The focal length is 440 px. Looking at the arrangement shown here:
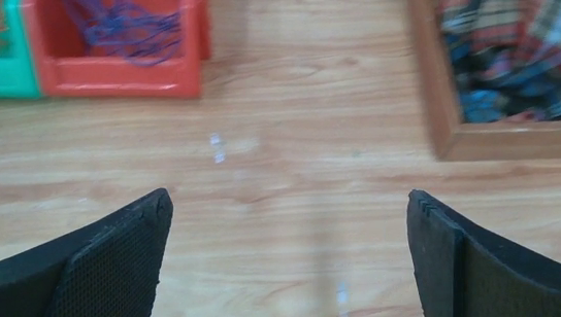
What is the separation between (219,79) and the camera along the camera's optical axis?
37.5cm

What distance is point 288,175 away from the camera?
335mm

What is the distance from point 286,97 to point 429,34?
12.4 centimetres

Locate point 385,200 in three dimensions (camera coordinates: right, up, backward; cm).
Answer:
(7.7, -3.1, -32.3)

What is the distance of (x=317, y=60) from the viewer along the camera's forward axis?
379 millimetres

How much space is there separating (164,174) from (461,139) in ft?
0.71

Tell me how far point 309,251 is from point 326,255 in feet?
0.04

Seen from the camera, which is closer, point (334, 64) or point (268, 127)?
point (268, 127)

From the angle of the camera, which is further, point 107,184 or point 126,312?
point 107,184

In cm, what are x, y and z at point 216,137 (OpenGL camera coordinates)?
(-5.0, 1.7, -35.2)

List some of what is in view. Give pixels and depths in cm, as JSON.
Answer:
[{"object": "shallow wooden tray", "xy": [545, 140], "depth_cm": 30.1}]

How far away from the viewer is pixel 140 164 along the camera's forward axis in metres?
0.34

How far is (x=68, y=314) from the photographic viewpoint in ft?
0.29

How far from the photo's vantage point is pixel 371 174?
33.2cm

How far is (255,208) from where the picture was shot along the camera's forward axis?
1.069ft

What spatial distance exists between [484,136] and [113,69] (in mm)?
269

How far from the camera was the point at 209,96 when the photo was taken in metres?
0.37

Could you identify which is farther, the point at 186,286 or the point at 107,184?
the point at 107,184
